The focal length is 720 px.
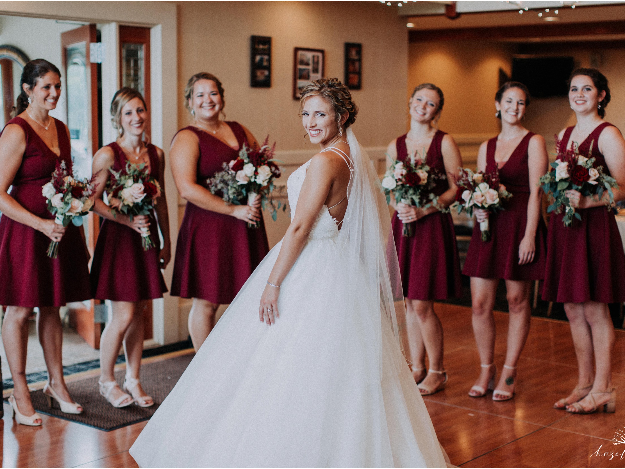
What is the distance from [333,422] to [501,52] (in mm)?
9902

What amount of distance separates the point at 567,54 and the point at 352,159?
31.7 feet

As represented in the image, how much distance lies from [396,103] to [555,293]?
3.91 meters

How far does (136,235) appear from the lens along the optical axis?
14.0ft

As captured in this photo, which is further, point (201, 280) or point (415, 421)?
point (201, 280)

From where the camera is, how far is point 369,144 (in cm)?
741

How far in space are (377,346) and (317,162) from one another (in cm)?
79

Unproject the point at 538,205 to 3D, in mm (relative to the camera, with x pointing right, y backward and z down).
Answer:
(1341, -4244, -173)

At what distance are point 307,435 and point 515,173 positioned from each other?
89.7 inches

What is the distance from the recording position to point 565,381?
16.1 ft

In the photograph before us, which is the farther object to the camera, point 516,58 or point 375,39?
point 516,58

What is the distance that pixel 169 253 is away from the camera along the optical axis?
4.52m

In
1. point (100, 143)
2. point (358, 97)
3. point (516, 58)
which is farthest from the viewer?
point (516, 58)

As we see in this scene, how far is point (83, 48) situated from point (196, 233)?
76.8 inches

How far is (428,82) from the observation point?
10.7 m

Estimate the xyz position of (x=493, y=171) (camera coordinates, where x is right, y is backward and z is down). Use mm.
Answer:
(1092, -4318, -380)

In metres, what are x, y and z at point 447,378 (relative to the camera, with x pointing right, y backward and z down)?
(0.94, -4.97, 1.00)

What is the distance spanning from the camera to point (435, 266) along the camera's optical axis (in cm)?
452

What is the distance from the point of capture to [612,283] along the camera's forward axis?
13.5 ft

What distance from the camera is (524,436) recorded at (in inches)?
153

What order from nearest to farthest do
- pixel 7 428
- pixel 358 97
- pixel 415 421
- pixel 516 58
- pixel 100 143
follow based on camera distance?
1. pixel 415 421
2. pixel 7 428
3. pixel 100 143
4. pixel 358 97
5. pixel 516 58

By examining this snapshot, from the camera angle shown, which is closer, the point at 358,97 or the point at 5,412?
the point at 5,412

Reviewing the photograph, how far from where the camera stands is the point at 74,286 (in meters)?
4.13
